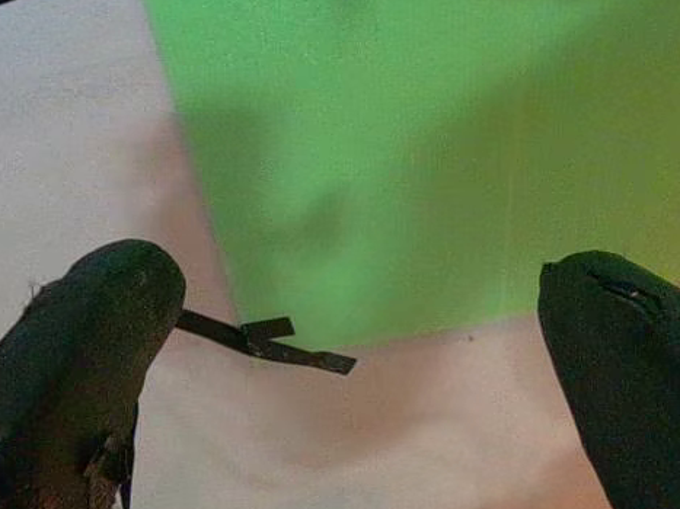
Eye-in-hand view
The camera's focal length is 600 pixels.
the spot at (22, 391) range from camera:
60 mm
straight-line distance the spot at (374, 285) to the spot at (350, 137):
96 mm
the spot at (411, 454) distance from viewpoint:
449 mm
